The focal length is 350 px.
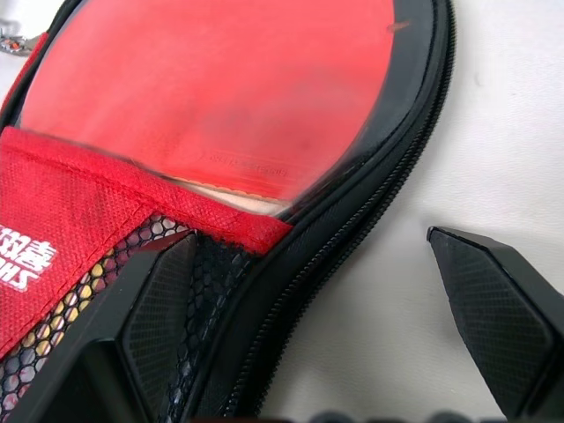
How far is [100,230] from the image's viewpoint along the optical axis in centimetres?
11.1

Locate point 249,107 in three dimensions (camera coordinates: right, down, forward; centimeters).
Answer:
(-0.9, -3.6, 12.0)

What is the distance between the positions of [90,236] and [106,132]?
46 mm

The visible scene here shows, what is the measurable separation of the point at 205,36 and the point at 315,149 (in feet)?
0.235

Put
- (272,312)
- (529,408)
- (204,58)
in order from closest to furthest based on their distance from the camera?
(529,408)
(272,312)
(204,58)

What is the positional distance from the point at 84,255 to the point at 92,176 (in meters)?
0.029

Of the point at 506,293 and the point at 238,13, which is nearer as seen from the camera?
the point at 506,293

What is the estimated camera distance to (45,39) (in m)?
0.177

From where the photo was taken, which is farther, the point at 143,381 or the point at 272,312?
the point at 272,312

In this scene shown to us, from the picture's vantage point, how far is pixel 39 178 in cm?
12.9

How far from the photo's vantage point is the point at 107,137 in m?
0.133

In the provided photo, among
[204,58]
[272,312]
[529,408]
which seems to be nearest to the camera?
[529,408]

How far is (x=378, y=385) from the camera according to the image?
95mm

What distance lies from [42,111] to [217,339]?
136 mm

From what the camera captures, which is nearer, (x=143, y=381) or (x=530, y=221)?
(x=143, y=381)

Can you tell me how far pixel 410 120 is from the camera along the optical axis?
0.100m

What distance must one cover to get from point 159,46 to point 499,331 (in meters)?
0.152

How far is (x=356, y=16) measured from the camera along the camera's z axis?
0.388 ft

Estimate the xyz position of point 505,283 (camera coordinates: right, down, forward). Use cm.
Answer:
(4.6, 1.5, 6.9)

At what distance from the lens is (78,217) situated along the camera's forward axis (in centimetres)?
11.6

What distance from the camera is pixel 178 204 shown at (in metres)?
0.108

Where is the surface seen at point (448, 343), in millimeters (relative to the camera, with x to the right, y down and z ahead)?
(48, 37, 95)

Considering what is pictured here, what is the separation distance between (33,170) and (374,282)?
5.17 inches
